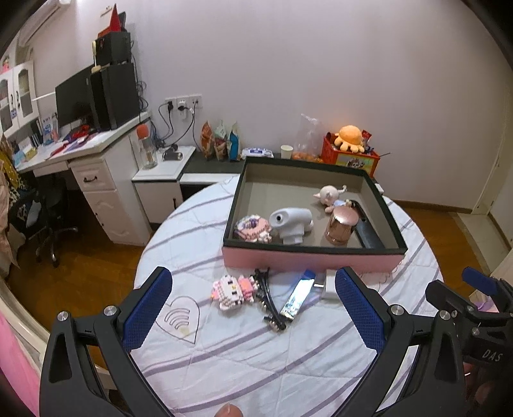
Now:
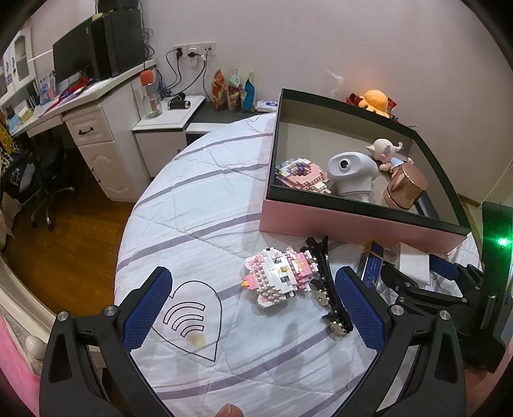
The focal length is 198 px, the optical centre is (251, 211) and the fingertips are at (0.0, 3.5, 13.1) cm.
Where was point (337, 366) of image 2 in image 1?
[275, 352]
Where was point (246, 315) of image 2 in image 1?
[214, 316]
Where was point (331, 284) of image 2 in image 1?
[268, 297]
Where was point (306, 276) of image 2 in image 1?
[249, 292]
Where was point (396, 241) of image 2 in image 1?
[325, 268]
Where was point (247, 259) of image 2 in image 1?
[214, 283]
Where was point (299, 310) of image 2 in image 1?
[248, 314]
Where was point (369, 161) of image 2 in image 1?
[299, 212]
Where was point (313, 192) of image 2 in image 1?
[253, 241]
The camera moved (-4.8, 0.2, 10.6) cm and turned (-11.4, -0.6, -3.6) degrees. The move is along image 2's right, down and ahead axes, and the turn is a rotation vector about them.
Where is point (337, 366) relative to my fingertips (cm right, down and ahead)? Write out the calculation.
In image 1: (275, 352)
Lens distortion: too large to triangulate
Depth ~ 11.3 cm
Right of the camera ~ 7.0 cm
Down from the camera ~ 12.7 cm
From the fingertips = (right, down, depth) - fingertips = (7.0, 12.7, 11.3) - (0.0, 3.5, 13.1) = (7.0, 9.2, -1.8) cm
Between the fingers? no
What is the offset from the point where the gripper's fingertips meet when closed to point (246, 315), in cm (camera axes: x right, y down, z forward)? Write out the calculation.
In image 1: (214, 316)
Lens distortion: too large to triangulate
Depth ~ 14.0 cm
Right of the camera ~ -0.4 cm
Down from the camera ~ 8.2 cm
From the fingertips = (right, down, depth) - fingertips = (-0.4, 8.2, 14.0) - (0.0, 3.5, 13.1) = (-0.4, 4.7, 0.9) cm
Between the fingers? no
